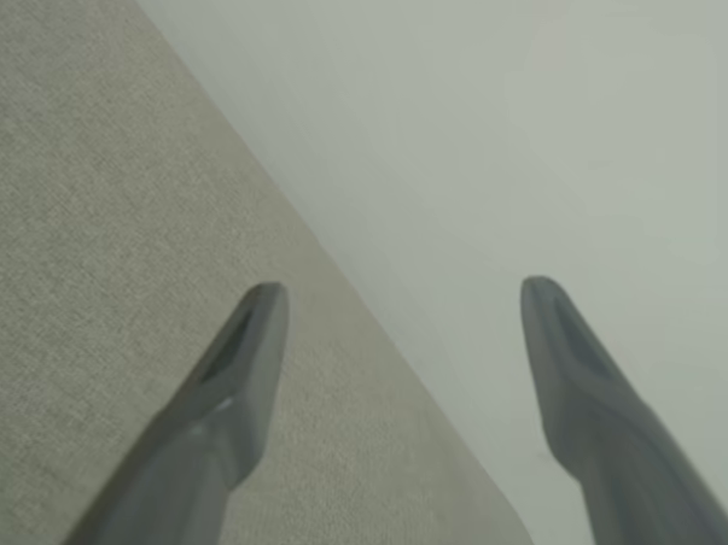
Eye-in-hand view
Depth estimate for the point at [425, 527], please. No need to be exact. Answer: Measured from the camera, the point at [425, 527] is 42 centimeters away.
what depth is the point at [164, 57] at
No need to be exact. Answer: The point at [164, 57] has a depth from the camera of 39 centimeters.
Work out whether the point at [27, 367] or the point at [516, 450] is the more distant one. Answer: Measured from the camera, the farther of the point at [27, 367] and the point at [516, 450] is the point at [516, 450].
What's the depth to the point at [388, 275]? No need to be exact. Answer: The picture puts the point at [388, 275] at a depth of 73 centimeters.
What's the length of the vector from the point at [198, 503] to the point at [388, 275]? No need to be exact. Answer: The distance separating the point at [198, 503] and the point at [388, 275] is roughly 66 centimeters.
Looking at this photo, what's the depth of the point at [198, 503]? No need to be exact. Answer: From the viewpoint of this photo, the point at [198, 503] is 8 centimeters away.
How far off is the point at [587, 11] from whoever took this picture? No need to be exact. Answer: In camera coordinates, the point at [587, 11] has a depth of 54 centimeters.
